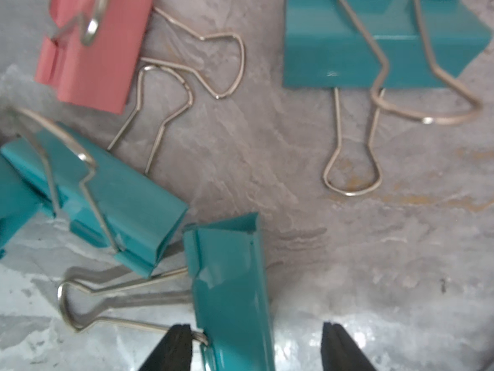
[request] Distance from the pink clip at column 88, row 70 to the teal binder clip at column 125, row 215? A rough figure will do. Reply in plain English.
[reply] 4 centimetres or so.
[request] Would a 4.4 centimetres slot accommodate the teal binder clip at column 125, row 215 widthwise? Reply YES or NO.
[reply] YES
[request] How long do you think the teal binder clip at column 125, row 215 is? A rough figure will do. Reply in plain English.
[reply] It measures roughly 5 centimetres.
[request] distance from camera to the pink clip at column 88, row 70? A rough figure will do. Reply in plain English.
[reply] Estimated at 8 centimetres.
